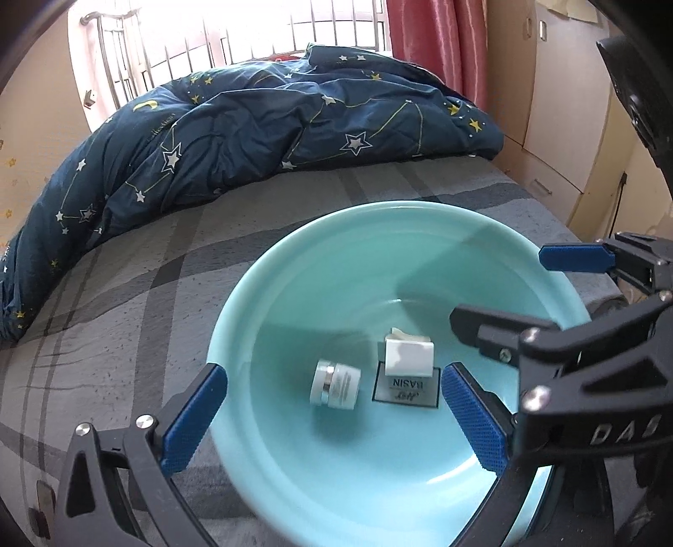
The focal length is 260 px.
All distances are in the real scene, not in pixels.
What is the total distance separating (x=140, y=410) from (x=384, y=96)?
2.015 feet

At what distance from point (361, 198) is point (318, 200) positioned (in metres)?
0.07

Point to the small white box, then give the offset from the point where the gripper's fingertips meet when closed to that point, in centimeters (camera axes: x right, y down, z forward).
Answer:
[408, 357], offset (6.1, 1.8, 6.5)

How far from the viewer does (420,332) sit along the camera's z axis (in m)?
0.24

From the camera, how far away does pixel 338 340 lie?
239mm

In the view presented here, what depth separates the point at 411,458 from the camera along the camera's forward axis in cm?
16.8

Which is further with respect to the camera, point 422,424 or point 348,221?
point 348,221

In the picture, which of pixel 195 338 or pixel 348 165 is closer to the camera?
pixel 195 338

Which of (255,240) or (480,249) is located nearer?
(480,249)

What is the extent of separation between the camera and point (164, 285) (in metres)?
0.32

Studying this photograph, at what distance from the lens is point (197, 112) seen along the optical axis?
33.0cm

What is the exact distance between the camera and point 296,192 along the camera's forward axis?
418 millimetres

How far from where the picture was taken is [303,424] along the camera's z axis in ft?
0.62

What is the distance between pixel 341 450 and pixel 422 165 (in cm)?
49.9

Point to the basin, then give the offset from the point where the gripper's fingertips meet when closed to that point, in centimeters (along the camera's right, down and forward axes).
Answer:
(269, 295), offset (-4.7, -3.2, 6.3)

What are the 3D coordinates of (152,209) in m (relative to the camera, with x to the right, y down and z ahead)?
(-0.358, -0.164, 0.406)

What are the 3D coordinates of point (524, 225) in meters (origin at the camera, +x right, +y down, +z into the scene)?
(0.298, -0.103, 0.310)

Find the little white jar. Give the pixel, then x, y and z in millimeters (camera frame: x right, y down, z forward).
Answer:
(335, 385), at (3, 72, 191)

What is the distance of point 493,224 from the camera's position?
189 millimetres

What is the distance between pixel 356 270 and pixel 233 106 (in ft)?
1.30
